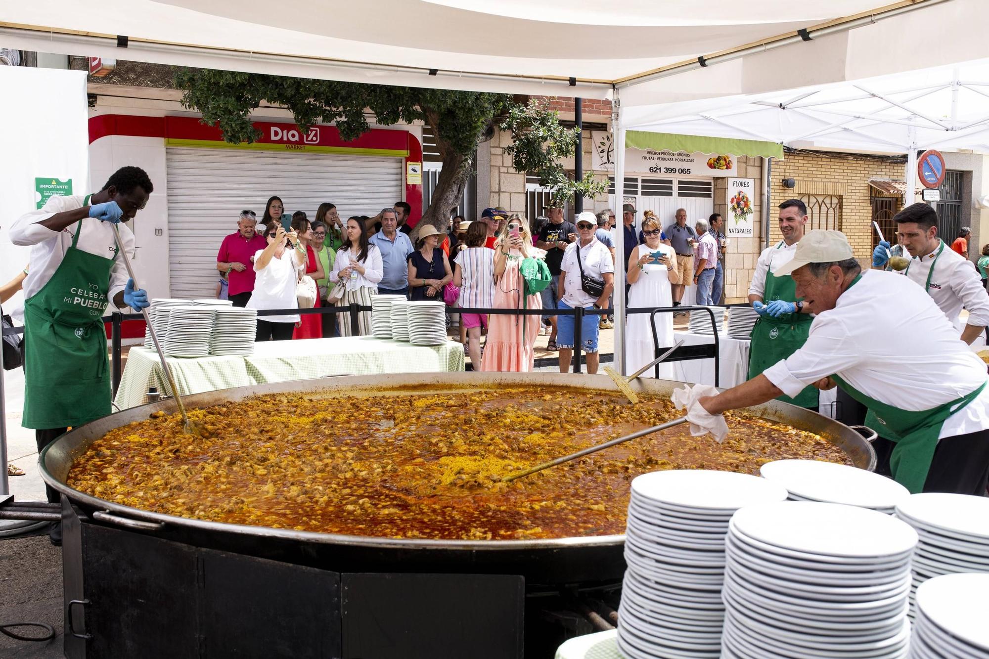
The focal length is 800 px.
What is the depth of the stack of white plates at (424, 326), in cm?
581.2
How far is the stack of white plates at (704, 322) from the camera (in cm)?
685.5
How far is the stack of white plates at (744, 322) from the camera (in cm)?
639.8
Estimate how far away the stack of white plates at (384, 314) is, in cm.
617.2
